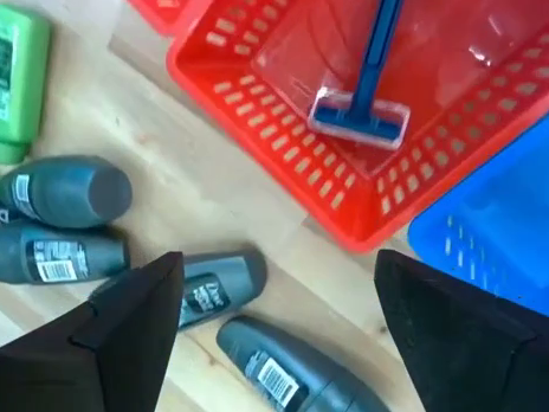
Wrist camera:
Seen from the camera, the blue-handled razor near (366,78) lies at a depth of 17 cm.
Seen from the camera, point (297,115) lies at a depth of 20 cm.
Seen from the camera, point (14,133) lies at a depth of 23 cm.
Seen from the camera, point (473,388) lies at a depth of 8 cm.
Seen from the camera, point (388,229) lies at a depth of 15 cm.
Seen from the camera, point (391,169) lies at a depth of 19 cm.
